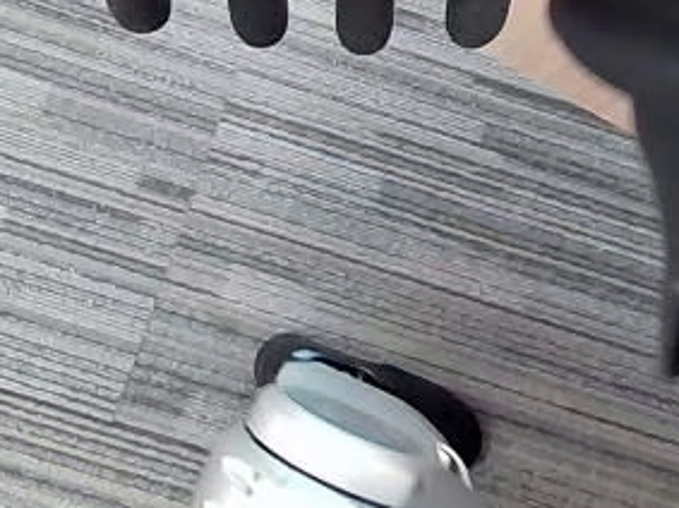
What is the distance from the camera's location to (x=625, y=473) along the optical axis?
646 millimetres

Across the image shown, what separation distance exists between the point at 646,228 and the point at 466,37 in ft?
1.811

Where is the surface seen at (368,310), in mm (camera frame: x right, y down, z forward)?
(26, 47, 640)

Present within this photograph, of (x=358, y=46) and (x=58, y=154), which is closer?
(x=358, y=46)

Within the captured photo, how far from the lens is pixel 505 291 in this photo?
649 mm

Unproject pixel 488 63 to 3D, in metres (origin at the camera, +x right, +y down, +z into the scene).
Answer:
(0.139, -0.178, 0.660)

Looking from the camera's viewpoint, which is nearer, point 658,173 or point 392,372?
point 658,173

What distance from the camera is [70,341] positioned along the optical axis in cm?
62.2

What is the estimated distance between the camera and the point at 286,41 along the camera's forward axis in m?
0.650

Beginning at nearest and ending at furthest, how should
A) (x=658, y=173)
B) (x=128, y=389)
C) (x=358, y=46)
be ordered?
(x=658, y=173) < (x=358, y=46) < (x=128, y=389)

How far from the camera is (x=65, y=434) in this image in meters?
0.617

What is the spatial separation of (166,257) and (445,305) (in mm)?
245

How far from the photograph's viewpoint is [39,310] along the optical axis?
0.623 metres

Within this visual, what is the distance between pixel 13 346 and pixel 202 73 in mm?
281

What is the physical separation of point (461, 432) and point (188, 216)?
0.973 ft

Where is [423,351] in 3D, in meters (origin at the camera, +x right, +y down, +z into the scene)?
(0.073, 0.082, 0.641)

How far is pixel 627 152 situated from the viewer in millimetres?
662

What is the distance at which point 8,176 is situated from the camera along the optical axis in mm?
628

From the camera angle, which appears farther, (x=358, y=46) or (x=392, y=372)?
(x=392, y=372)

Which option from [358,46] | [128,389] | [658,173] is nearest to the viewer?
[658,173]

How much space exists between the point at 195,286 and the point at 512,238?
0.925ft

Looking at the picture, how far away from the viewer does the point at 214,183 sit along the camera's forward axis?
0.638 meters

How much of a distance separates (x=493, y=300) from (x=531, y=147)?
0.474 ft
